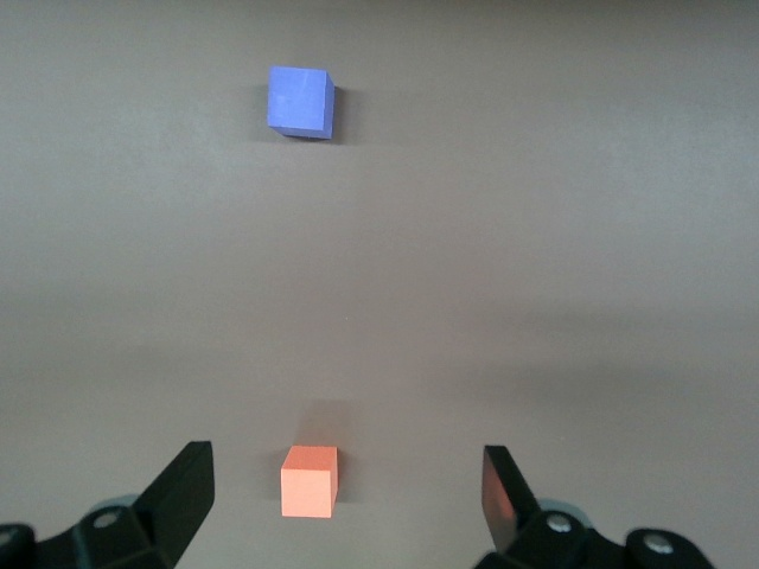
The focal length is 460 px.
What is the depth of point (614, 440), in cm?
58.3
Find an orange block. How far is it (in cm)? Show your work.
Pixel: (310, 468)
Endpoints: (309, 446), (309, 516)
Size in pixels = 516 - 446 = 70 px
Actual size ≈ 8.2 cm
Distance from the camera = focal length × actual size / size in pixels = 460 × 8.2 / 70 = 53.9 cm
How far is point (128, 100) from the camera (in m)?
0.533
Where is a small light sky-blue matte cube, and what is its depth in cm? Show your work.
Pixel: (301, 94)
Endpoints: (298, 135), (303, 69)
Size in pixels = √((303 - 298)² + (135 - 69)²) = 66 px
Actual size ≈ 6.5 cm
Distance from the camera = focal length × actual size / size in pixels = 460 × 6.5 / 66 = 45.3 cm
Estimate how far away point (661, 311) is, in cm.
55.4
